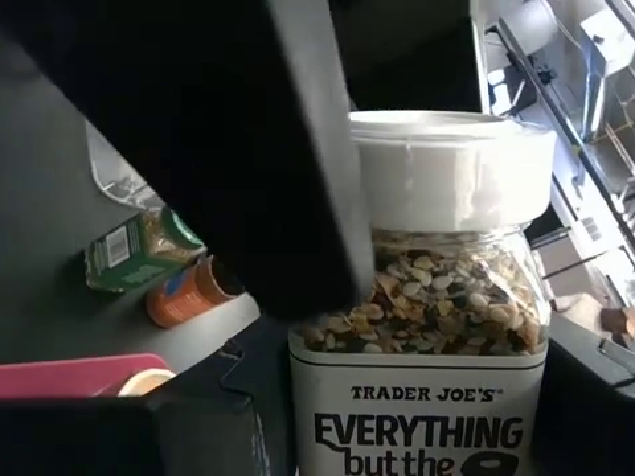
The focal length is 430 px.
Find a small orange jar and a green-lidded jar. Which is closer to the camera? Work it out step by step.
Small orange jar: pixel (203, 286), depth ≈ 38.7 cm
Green-lidded jar: pixel (152, 245), depth ≈ 34.1 cm
Compare the depths: 34.1 < 38.7
Answer: green-lidded jar
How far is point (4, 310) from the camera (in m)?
0.30
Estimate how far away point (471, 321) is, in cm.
6.7
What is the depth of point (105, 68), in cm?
3.9
